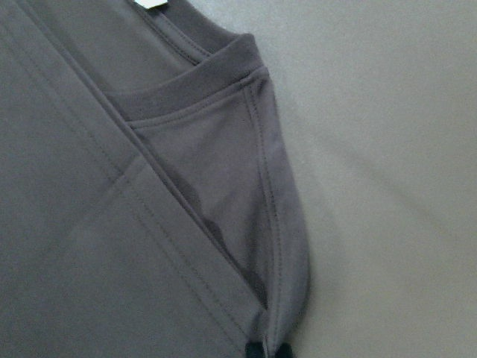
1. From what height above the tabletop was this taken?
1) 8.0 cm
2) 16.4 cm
2
